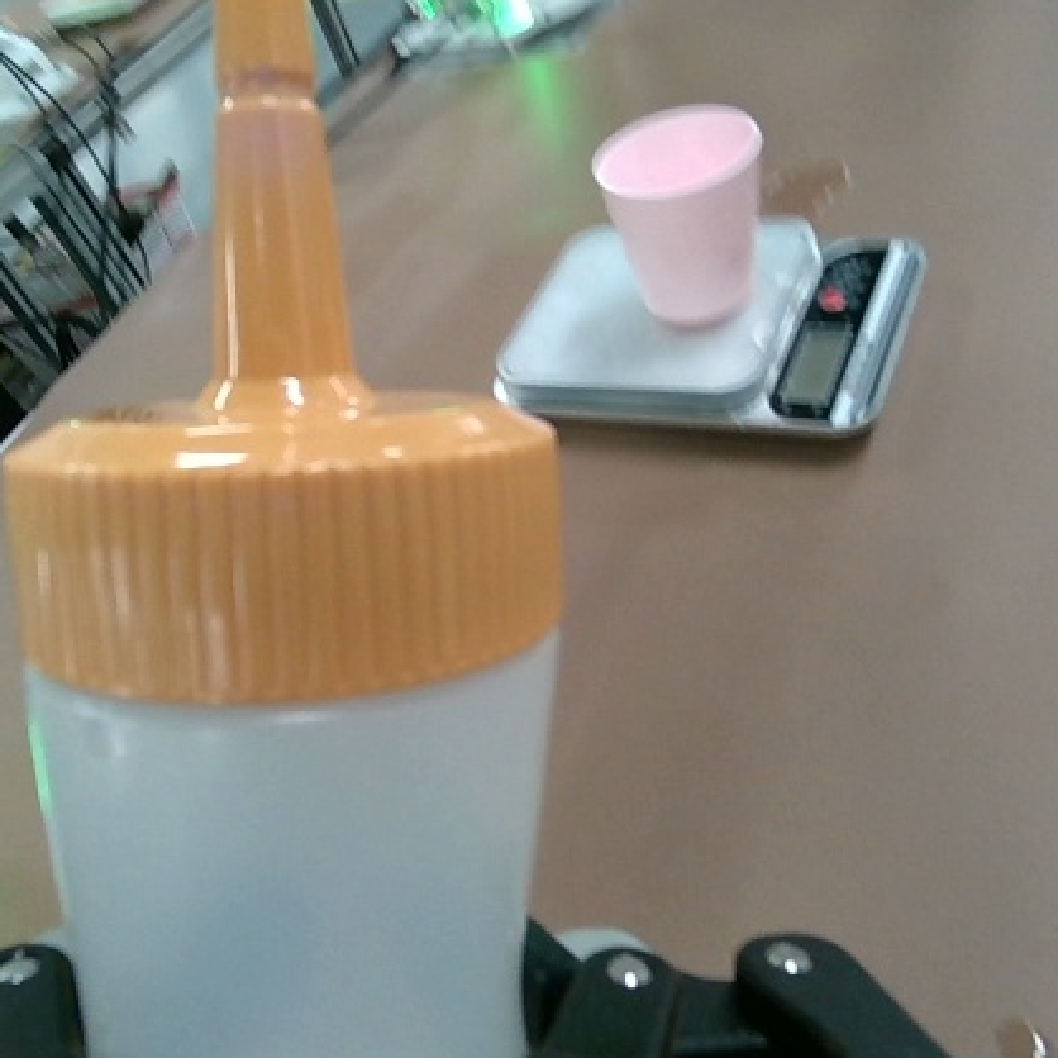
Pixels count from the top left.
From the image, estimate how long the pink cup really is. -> 103 millimeters
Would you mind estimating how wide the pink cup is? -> 69 millimeters
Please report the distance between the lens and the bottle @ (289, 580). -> 70 millimeters
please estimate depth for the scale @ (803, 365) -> 480 millimeters
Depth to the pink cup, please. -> 477 millimeters
